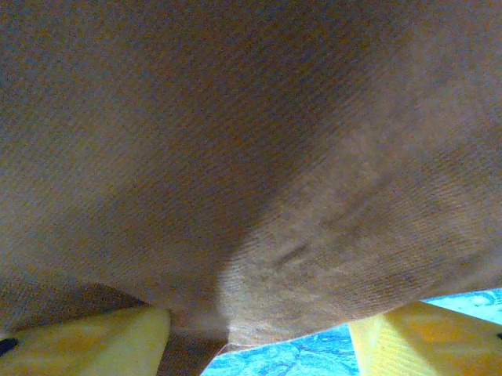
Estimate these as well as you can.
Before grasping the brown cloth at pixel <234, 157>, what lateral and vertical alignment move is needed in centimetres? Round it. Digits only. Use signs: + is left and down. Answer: (0, -5)
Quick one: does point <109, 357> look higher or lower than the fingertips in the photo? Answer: lower
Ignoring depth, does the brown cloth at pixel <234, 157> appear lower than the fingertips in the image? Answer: no
